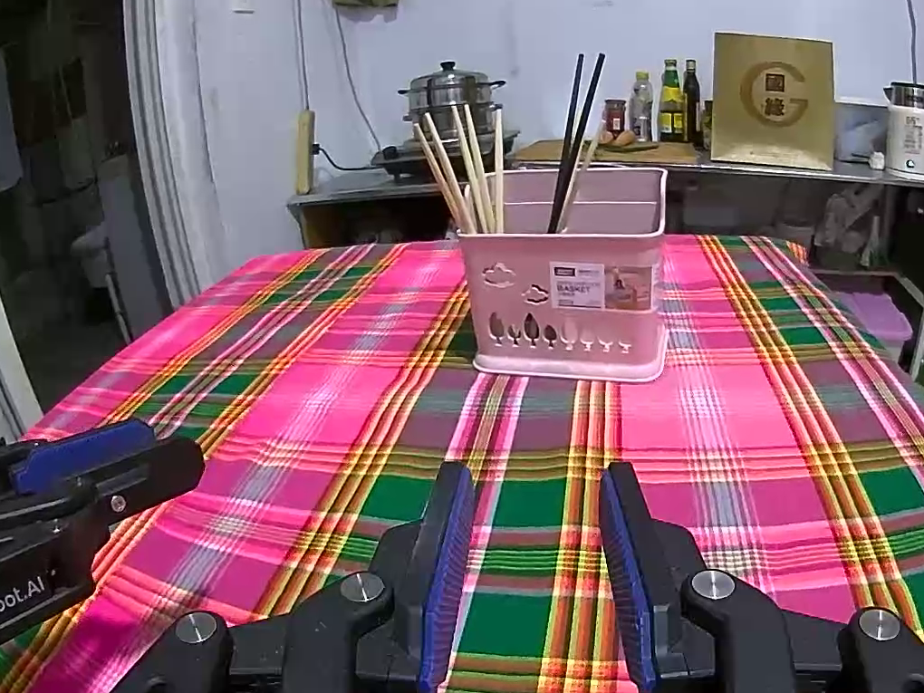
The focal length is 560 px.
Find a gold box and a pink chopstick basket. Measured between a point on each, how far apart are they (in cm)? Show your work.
Gold box: pixel (774, 110), depth ≈ 111.5 cm
Pink chopstick basket: pixel (572, 303), depth ≈ 39.3 cm
Gap in the image plane ≈ 72.5 cm
Depth gap = 111.5 − 39.3 = 72.2 cm
Distance = √(gap in the image plane² + depth gap²) = √(72.5² + 72.2²) = 102.3 cm
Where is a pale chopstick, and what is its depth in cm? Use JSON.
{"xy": [462, 216], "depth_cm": 39.1}
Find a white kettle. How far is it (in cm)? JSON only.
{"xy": [915, 123], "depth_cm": 101.7}
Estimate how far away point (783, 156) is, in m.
1.164
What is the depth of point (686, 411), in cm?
36.0
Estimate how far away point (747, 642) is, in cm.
6.4
